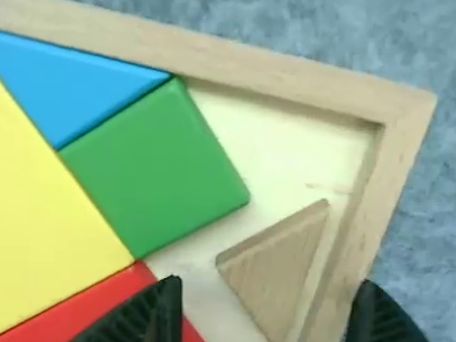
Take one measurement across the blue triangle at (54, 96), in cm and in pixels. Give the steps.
Actual size ≈ 2.2 cm
Edge pixels: (45, 135), (66, 48)
Size in the image = sqrt((66 - 45)^2 + (135 - 48)^2) = 89 px
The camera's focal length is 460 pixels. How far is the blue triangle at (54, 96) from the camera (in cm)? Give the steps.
Distance from the camera = focal length * actual size / size in the image = 460 * 2.2 / 89 = 11.4 cm
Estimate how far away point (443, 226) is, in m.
0.127
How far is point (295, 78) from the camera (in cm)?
11.0
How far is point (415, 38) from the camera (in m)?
0.109
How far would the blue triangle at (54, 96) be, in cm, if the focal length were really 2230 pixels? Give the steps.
Distance from the camera = focal length * actual size / size in the image = 2230 * 2.2 / 89 = 55.1 cm
